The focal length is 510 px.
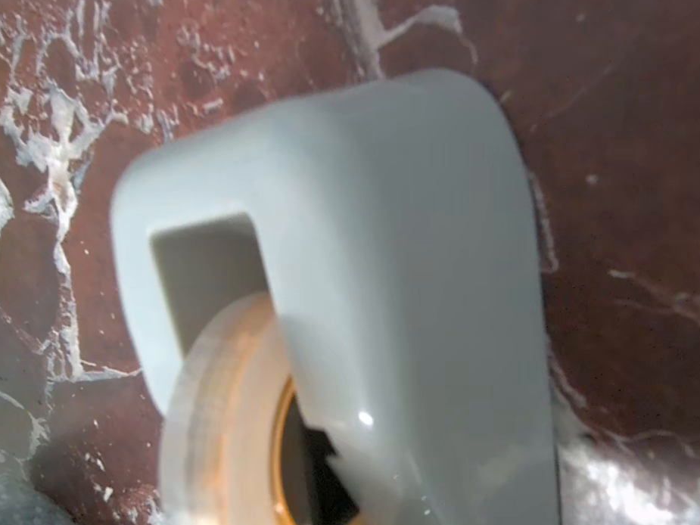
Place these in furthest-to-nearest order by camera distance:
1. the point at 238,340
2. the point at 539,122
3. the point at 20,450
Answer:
the point at 20,450 → the point at 539,122 → the point at 238,340

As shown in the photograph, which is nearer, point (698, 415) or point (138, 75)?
point (698, 415)

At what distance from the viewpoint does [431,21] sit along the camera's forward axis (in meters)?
0.096

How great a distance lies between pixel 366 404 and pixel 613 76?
0.062 metres

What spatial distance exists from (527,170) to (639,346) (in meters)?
0.035

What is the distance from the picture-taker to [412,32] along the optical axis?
0.098 m

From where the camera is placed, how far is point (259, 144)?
0.205ft

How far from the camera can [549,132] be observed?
0.090m

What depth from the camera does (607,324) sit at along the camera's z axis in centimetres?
9.2

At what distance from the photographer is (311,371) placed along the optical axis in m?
0.064

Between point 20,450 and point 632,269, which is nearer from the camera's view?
point 632,269

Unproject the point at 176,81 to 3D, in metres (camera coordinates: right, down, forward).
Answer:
(-0.045, -0.044, 0.135)

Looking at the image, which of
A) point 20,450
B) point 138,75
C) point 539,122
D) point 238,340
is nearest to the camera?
point 238,340

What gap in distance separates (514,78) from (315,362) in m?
0.059

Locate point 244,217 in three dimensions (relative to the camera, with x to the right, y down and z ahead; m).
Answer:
(-0.014, -0.005, 0.066)

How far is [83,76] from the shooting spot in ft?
0.508

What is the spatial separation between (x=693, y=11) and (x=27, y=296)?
23.7cm

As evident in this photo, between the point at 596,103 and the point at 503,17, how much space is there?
21mm

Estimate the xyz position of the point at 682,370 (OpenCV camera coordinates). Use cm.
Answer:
(5.6, 1.7, 8.7)

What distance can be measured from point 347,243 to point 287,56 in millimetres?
69

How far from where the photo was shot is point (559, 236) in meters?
0.093

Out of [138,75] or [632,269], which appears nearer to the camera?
[632,269]

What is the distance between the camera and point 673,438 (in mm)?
90
